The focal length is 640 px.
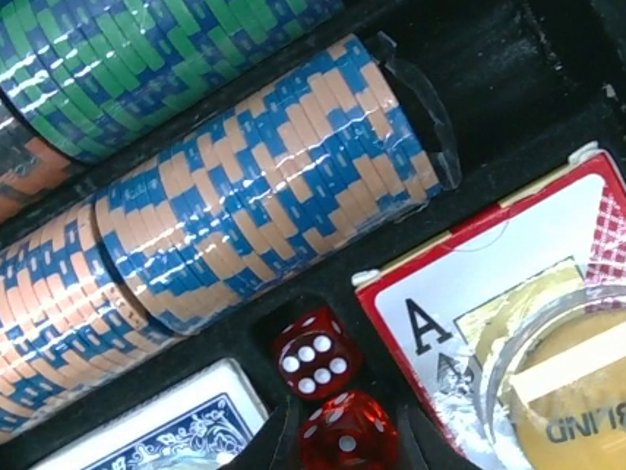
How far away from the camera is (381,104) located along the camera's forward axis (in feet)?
0.403

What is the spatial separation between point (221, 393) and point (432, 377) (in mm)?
52

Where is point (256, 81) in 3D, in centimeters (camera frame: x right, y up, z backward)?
(-1.2, 3.4, -14.5)

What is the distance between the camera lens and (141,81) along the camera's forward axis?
0.133 meters

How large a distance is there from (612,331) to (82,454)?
5.26 inches

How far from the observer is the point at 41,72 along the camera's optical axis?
13.0cm

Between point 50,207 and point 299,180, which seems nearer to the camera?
point 299,180

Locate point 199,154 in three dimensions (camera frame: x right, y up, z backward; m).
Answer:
(-0.023, 0.016, -0.133)

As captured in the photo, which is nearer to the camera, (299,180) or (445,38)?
(299,180)

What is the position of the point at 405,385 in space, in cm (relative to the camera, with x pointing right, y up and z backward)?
(2.3, -3.7, -15.5)

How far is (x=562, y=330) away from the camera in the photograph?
14.1 centimetres

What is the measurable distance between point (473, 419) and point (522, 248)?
0.142 ft

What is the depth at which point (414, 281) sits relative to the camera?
0.147 m

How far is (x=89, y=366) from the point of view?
0.469 ft

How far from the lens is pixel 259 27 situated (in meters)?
0.133

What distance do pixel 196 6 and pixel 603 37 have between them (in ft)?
0.267

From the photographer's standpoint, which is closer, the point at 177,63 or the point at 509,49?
the point at 177,63

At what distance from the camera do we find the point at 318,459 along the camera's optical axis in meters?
0.136

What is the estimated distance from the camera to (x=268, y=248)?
133 mm

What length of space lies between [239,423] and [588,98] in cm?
11.4

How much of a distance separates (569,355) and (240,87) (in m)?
0.096
